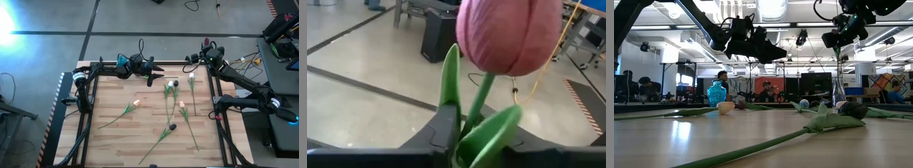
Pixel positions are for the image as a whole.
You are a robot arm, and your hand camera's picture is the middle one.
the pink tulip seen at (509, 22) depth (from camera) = 2.6 inches
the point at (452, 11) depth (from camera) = 84.9 inches
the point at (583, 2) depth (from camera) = 116.8 inches
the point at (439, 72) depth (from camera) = 84.2 inches
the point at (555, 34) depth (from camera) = 2.7 inches
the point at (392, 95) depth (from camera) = 64.6 inches
